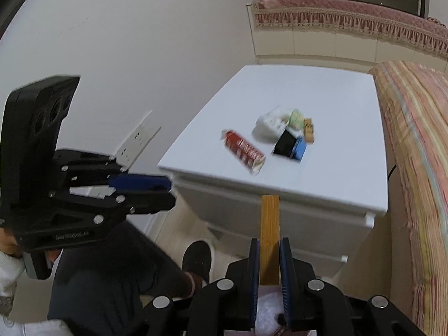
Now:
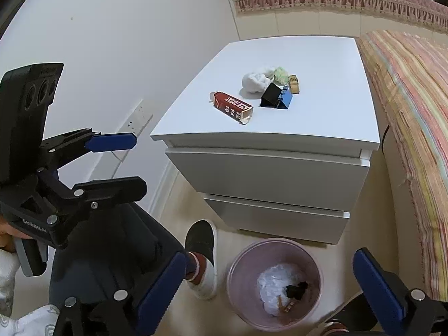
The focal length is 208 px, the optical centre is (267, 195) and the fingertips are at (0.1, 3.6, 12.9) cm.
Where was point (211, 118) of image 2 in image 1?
[221, 158]
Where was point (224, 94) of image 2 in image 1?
[236, 136]
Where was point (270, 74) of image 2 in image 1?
[285, 117]
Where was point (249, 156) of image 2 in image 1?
[257, 204]
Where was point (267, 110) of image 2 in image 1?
[280, 159]
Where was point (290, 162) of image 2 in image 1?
[296, 214]
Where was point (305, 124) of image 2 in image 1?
[317, 181]
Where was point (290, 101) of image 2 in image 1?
[304, 152]
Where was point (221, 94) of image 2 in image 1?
[233, 135]
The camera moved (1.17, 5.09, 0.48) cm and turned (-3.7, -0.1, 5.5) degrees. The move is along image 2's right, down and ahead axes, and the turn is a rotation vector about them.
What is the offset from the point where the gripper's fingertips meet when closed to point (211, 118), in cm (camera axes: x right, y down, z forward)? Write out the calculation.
Same point in image 1: (221, 158)
Lens distortion: too large to triangulate
Depth by eye ≈ 28.5 cm
Right of the camera ≈ -8.3 cm
Down from the camera ≈ -11.4 cm
Offset = (right, down, depth) - fingertips = (-8.3, -11.4, 28.5) - (0.1, 3.6, 12.9) = (-8.4, -15.0, 15.6) cm
Between the fingers? no
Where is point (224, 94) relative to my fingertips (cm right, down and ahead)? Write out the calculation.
Same point in image 1: (236, 136)
Lens distortion: too large to triangulate
Depth by eye ≈ 28.3 cm
Right of the camera ≈ -6.5 cm
Down from the camera ≈ -15.1 cm
Offset = (right, down, depth) - fingertips = (-6.5, -15.1, 28.3) - (0.1, 3.6, 12.9) = (-6.6, -18.7, 15.4) cm
Between the fingers? no
